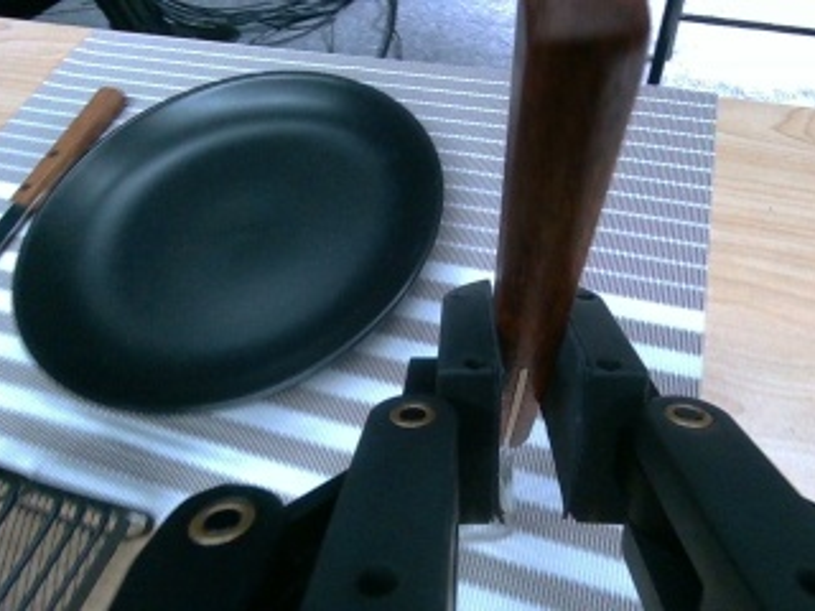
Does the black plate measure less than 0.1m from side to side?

no

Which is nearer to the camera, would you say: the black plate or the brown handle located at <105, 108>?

It's the black plate.

